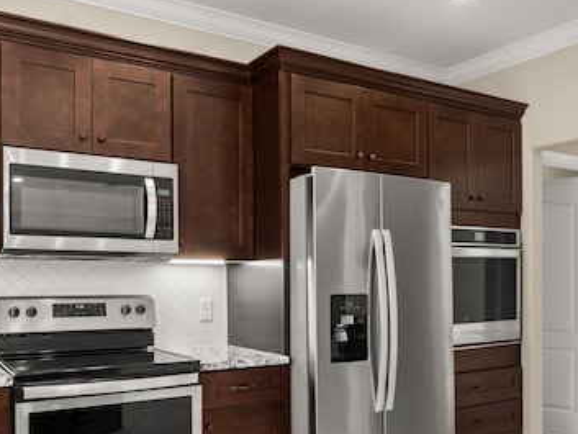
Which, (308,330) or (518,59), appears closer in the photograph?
(308,330)

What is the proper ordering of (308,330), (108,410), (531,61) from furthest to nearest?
(531,61), (308,330), (108,410)

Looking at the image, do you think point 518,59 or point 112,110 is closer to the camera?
point 112,110

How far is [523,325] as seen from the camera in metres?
4.34

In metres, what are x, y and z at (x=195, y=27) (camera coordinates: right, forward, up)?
(-0.55, 3.86, 1.10)

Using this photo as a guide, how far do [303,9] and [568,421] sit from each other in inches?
157

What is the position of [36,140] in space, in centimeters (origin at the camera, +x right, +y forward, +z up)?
(-115, 296, 35)

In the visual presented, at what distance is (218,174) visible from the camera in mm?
3473

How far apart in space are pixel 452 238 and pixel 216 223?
1.51m

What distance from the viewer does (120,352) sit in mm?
3245

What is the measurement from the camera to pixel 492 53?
4.65m

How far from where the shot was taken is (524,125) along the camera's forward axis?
4471mm

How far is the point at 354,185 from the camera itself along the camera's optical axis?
3.31 metres

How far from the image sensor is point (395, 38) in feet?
14.3

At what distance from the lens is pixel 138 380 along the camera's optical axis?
275 cm

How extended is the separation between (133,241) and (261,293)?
2.52 ft

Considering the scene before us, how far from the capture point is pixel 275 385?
10.6ft

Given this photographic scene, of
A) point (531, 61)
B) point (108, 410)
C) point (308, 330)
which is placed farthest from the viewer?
point (531, 61)

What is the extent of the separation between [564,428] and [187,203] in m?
3.96

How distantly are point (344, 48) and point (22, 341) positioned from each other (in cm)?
277

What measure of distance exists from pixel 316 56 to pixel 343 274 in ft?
3.83

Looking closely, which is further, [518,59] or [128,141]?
[518,59]

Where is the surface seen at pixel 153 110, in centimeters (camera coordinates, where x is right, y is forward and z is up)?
(-68, 329, 53)
